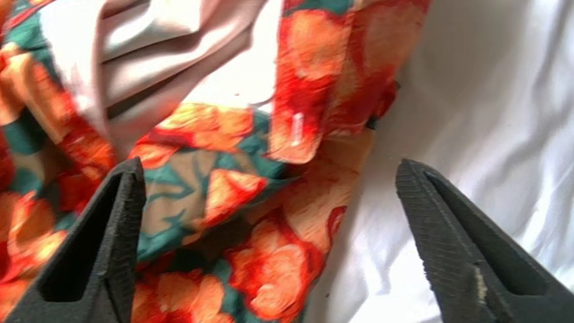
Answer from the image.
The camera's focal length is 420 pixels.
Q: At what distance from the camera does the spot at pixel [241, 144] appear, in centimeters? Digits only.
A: 25.6
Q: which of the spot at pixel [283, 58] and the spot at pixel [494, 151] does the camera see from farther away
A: spot at pixel [494, 151]
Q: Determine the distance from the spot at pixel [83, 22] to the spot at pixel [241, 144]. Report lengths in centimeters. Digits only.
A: 11.6
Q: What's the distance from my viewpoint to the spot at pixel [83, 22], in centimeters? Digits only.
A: 23.7
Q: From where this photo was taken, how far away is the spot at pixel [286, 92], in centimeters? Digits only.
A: 21.8
